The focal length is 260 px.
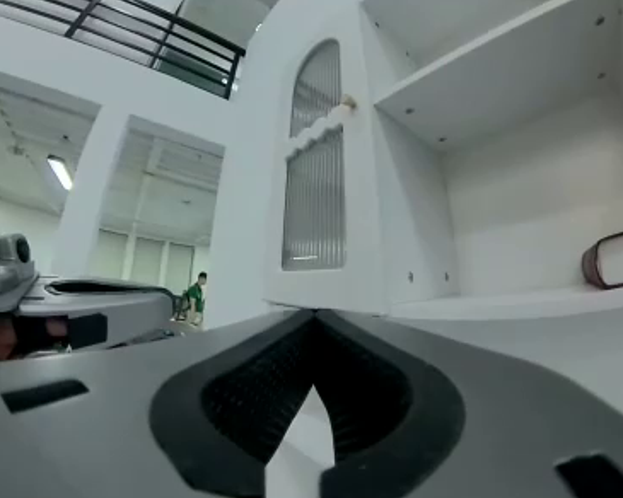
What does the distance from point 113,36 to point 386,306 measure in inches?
113.13

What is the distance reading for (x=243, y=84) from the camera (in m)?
1.886

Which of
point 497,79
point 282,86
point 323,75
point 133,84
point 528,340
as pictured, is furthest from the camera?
point 133,84

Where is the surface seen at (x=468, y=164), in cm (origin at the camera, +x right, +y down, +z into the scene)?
(31.4, -15.7, 44.2)

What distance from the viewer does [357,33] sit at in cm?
38.1

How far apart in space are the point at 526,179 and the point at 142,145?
2.743m

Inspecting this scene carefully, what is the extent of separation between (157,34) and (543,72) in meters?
2.922

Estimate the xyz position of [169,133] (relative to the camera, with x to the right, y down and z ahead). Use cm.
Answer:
(-111.5, -84.5, 172.4)

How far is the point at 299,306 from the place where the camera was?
437 millimetres

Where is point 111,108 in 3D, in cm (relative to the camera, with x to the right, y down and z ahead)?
(-141.9, -90.1, 136.7)

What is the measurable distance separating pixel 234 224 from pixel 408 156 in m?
1.290

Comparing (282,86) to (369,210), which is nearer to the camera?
(369,210)

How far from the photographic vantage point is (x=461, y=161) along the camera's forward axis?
0.453 meters

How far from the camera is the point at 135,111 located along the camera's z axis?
57.86 inches

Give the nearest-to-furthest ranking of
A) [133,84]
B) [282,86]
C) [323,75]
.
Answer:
[323,75]
[282,86]
[133,84]

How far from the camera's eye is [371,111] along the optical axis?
1.144ft

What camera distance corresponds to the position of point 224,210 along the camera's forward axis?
1.715 m

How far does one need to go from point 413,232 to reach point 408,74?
0.384 m

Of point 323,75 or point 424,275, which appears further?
point 323,75

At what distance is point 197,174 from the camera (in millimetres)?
2653

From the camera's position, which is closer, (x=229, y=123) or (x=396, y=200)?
(x=396, y=200)

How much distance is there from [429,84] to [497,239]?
296 millimetres

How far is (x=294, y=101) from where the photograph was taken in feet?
1.804
